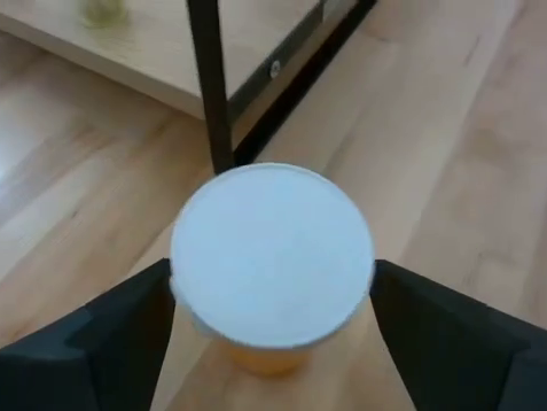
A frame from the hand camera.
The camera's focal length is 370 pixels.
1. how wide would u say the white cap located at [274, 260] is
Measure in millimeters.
That'd be about 44mm.
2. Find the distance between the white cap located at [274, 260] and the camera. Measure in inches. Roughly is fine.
3in.
